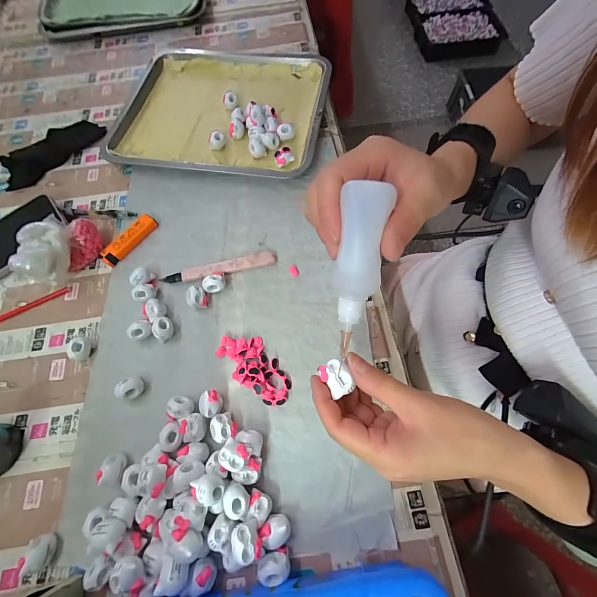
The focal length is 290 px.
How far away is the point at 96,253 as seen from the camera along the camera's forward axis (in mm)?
365

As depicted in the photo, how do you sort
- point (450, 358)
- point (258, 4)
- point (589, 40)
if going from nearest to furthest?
point (589, 40) < point (450, 358) < point (258, 4)

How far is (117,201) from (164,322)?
8.79 inches

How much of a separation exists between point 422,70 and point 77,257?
7.549 ft

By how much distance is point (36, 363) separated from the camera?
12.76 inches

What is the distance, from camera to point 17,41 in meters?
0.57

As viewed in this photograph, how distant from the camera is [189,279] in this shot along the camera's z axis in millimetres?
344

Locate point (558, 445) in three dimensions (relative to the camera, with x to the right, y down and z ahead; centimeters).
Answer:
(17.9, 10.1, 19.8)

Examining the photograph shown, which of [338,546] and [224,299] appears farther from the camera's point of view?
[224,299]

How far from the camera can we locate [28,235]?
32.2 cm

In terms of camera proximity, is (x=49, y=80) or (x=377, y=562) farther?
(x=49, y=80)

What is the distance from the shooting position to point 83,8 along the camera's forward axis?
1.826 feet

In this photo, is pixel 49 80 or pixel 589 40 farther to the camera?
pixel 49 80

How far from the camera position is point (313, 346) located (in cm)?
30.9

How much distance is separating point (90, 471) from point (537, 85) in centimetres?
53.8

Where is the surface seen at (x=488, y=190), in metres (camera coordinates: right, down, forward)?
(0.164, -0.093, 0.247)

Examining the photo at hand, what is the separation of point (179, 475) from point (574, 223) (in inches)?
12.64

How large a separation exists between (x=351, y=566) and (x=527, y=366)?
0.23 metres

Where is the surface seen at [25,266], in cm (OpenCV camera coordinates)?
(-28.8, -3.4, 30.3)

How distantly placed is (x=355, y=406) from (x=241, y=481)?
0.13m

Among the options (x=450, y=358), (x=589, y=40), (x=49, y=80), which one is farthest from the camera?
(x=49, y=80)

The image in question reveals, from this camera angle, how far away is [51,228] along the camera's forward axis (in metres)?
0.33

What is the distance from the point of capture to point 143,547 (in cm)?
24.2
